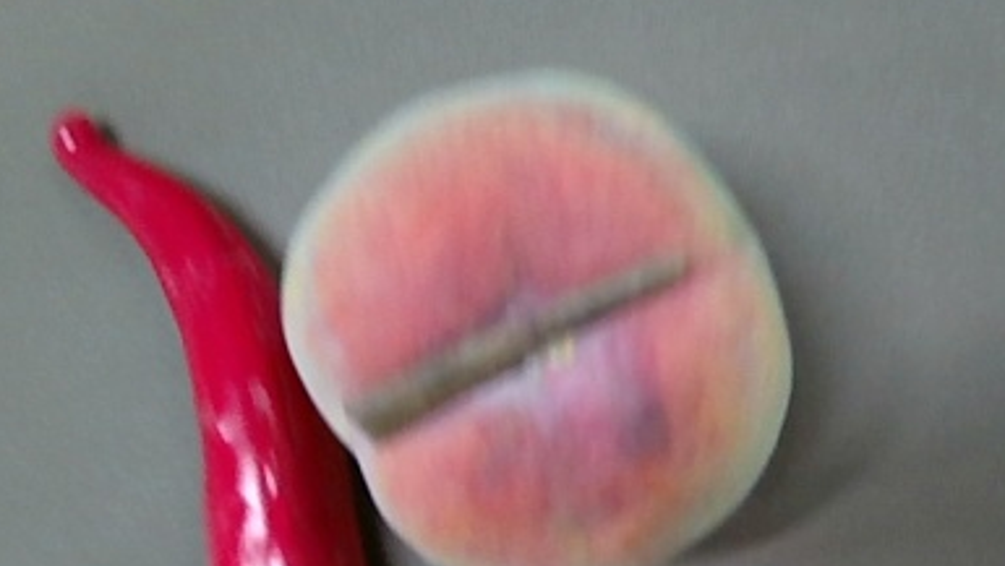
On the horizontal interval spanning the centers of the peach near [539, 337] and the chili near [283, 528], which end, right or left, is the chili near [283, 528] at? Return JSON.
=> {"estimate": "left"}
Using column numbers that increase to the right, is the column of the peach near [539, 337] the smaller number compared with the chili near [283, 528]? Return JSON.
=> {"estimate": "no"}
